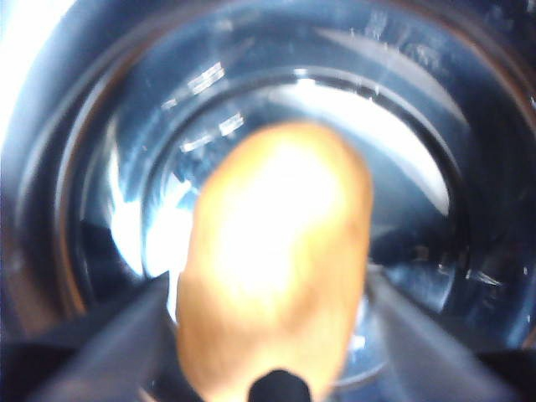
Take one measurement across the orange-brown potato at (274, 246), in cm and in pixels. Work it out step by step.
True size ≈ 7.3 cm
Endpoints: (259, 377), (290, 122)
Size in the image = √((290 − 259)² + (377 − 122)²) = 257 px
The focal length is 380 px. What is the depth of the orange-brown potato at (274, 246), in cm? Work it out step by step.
Distance from the camera = focal length × true size ÷ size in the image = 380 × 7.3 ÷ 257 = 10.8 cm
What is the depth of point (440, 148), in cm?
15.1
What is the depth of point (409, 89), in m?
0.147
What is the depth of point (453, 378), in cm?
8.3
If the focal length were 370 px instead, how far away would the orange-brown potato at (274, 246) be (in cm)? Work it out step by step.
Distance from the camera = focal length × true size ÷ size in the image = 370 × 7.3 ÷ 257 = 10.5 cm
